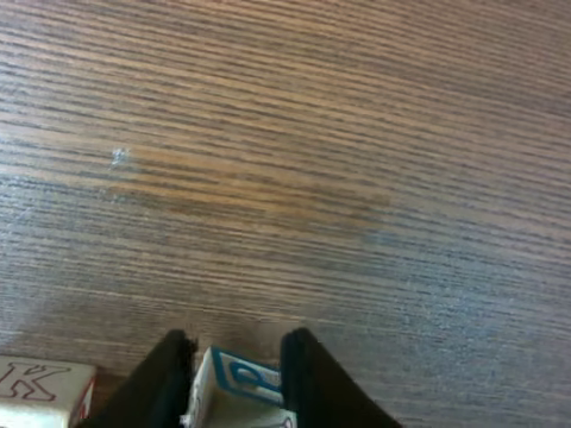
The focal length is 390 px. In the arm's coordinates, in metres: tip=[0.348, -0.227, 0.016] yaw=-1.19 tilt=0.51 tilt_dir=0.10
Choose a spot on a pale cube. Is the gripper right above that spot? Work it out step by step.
Pale cube: at (17, 386)
Going straight down, the gripper lands at: (226, 323)
Offset right in the image ≈ -0.054 m
Offset up in the image ≈ -0.009 m
Image right, in the arm's axes = (cos(yaw), sin(yaw)) = (cos(-1.19), sin(-1.19)) = (0.372, -0.928)
Image up, in the arm's axes = (-sin(yaw), cos(yaw)) = (0.928, 0.372)
Move = offset right × image right + offset up × image up = -0.054 × (0.372, -0.928) + (-0.009) × (0.928, 0.372) = (-0.028, 0.047) m
Target = tip + move = (0.348, -0.227) + (-0.028, 0.047) = (0.320, -0.180) m
Distance to move = √((-0.028)² + 0.047²) = 0.055 m
Lined up (within 0.02 m)? 0.055 ≥ 0.02, so no
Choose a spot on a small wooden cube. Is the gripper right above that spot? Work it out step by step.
Small wooden cube: at (244, 383)
Going straight down, the gripper lands at: (226, 323)
Offset right in the image ≈ 0.002 m
Offset up in the image ≈ -0.011 m
Image right, in the arm's axes = (cos(yaw), sin(yaw)) = (cos(-1.19), sin(-1.19)) = (0.372, -0.928)
Image up, in the arm's axes = (-sin(yaw), cos(yaw)) = (0.928, 0.372)
Move = offset right × image right + offset up × image up = 0.002 × (0.372, -0.928) + (-0.011) × (0.928, 0.372) = (-0.009, -0.006) m
Target = tip + move = (0.348, -0.227) + (-0.009, -0.006) = (0.339, -0.233) m
Distance to move = √((-0.009)² + (-0.006)²) = 0.011 m
Lined up (within 0.02 m)? 0.011 < 0.02, so yes
